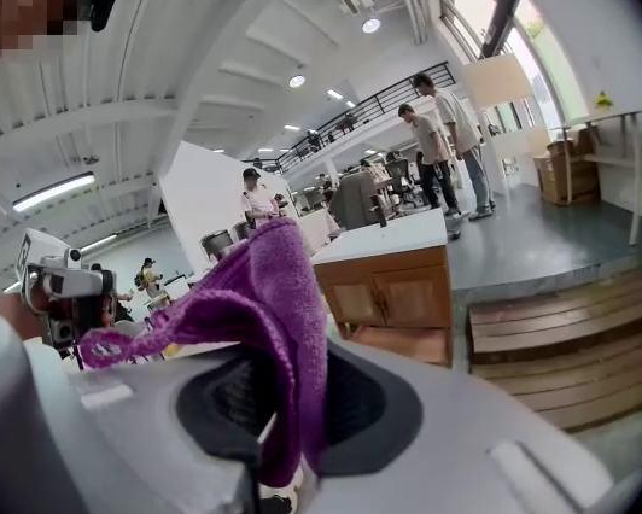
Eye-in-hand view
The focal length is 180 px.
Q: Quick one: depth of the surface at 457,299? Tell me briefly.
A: Estimated at 103.1 cm.
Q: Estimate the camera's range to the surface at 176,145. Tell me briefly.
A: Roughly 192.0 cm.
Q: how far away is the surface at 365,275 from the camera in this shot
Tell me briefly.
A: The surface at 365,275 sits about 79.8 cm away.
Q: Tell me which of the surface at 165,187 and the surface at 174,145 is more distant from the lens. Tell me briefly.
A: It's the surface at 165,187.
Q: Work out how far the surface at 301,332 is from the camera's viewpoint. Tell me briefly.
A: Depth: 7.5 cm.
